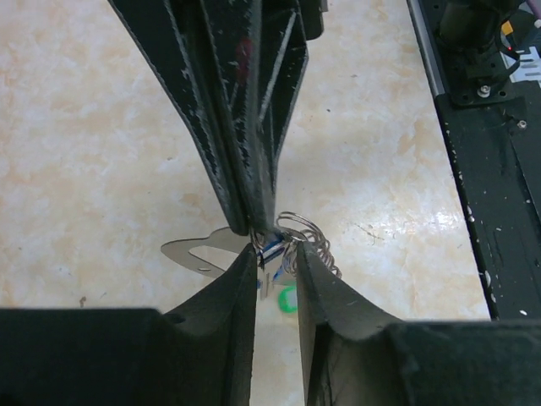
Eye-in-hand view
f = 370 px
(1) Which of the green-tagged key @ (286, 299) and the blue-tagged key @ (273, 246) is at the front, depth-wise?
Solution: The nearer one is the blue-tagged key.
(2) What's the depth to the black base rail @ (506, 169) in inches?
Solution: Close to 14.5 inches.
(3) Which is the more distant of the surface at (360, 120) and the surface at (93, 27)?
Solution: The farther one is the surface at (93, 27).
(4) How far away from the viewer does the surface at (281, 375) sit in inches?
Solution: It's 12.6 inches away.
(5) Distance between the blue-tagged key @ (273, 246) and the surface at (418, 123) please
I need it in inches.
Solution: Straight line: 12.9 inches.
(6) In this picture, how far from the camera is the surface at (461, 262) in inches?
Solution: It's about 13.4 inches away.
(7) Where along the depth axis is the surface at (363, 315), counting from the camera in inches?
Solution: Somewhere near 3.1 inches.
